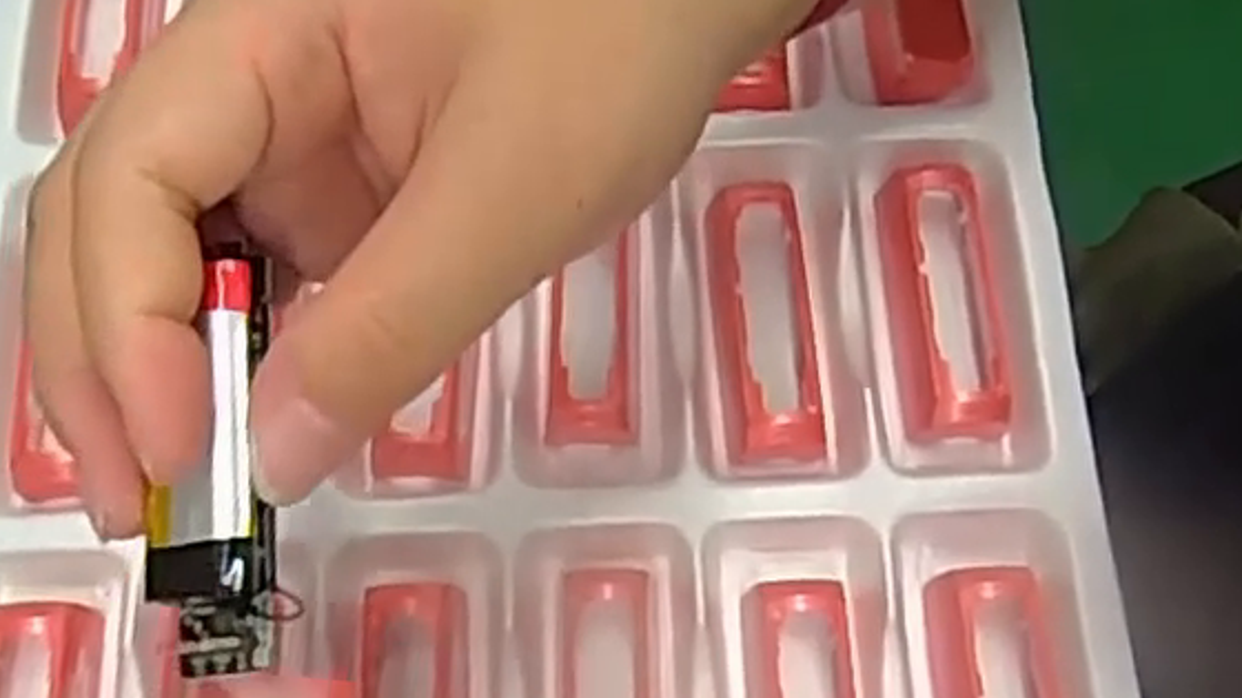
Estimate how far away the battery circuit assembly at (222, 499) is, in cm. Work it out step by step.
Opposite edges: (206, 245), (243, 675)
Actual size ~ 6.7 cm
Apparent size = sqrt((243 - 206)**2 + (675 - 245)**2) = 432 px
Focal length ~ 1360 px
Distance = focal length * actual size / apparent size = 1360 * 6.7 / 432 = 21.1 cm
